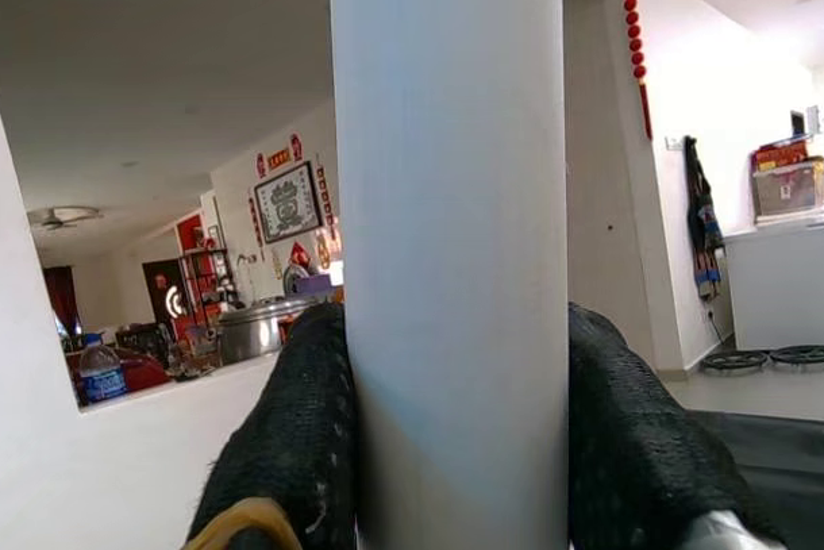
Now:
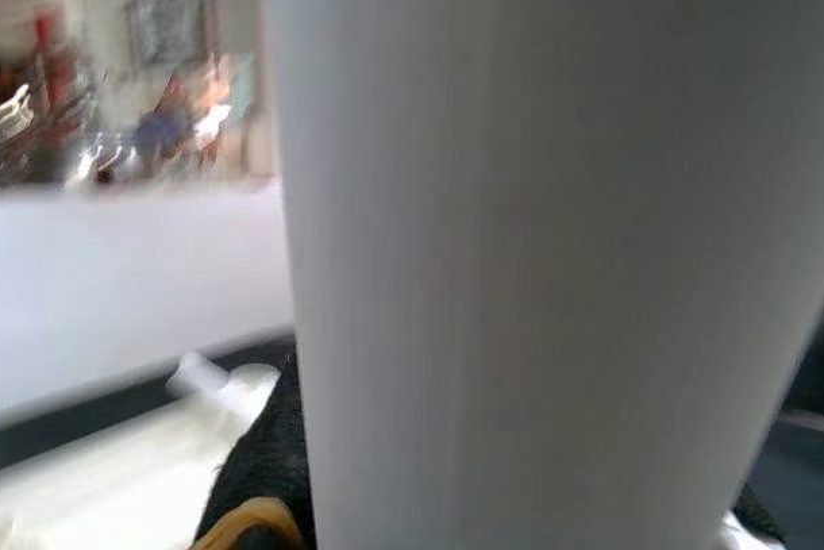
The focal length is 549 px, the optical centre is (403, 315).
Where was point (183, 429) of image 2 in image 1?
out of view
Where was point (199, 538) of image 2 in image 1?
on the gripper
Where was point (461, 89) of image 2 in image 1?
out of view
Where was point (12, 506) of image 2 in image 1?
out of view
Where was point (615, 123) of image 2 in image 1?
out of view
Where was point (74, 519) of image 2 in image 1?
out of view
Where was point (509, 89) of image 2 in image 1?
out of view
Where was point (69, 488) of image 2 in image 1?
out of view
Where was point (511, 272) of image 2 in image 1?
out of view
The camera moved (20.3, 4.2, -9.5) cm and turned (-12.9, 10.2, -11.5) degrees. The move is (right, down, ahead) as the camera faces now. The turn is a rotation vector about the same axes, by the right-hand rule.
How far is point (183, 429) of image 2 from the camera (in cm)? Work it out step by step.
Match in image 1: out of view, so can't triangulate
Depth ≈ 49.1 cm
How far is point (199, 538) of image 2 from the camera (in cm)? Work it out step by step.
Match in image 1: it moves with the camera, so can't triangulate
Depth ≈ 7.0 cm
